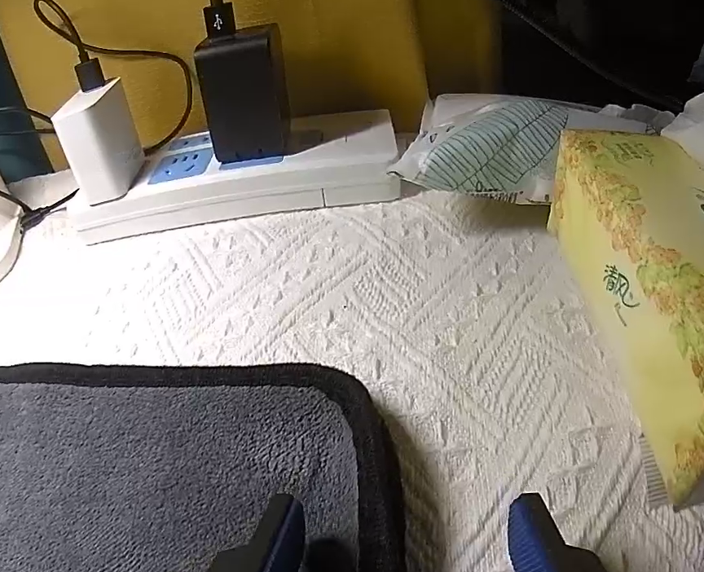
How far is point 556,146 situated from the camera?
0.638 feet

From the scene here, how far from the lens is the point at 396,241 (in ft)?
0.770

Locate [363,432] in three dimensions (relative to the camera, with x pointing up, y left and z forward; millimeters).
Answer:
(-43, -3, 143)

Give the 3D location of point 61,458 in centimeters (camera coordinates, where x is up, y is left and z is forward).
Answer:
(-5.6, 10.6, 15.0)

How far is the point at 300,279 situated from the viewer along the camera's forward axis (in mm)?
220

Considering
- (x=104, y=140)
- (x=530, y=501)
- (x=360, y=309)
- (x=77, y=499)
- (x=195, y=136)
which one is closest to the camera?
(x=530, y=501)

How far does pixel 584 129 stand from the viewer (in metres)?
0.159

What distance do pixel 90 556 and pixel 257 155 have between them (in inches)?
8.01

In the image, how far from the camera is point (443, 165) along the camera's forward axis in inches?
8.07

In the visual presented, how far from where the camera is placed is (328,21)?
0.835 feet

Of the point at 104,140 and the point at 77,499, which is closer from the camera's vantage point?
the point at 77,499

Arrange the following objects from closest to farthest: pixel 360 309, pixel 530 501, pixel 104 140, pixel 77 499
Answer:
1. pixel 530 501
2. pixel 77 499
3. pixel 360 309
4. pixel 104 140

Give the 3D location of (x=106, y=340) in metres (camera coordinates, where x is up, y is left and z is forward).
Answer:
(-0.020, 0.111, 0.205)

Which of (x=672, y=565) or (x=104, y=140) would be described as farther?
(x=104, y=140)

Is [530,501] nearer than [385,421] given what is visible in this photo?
Yes

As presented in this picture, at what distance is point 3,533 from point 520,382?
0.194m

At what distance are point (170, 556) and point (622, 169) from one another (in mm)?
177

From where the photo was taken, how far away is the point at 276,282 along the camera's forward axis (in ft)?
0.723

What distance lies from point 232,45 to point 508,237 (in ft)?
0.533

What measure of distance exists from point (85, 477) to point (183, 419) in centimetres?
4.2

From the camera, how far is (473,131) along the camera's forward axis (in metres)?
0.204

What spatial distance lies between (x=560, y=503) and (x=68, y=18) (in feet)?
1.140

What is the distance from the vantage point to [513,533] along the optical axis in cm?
10.5
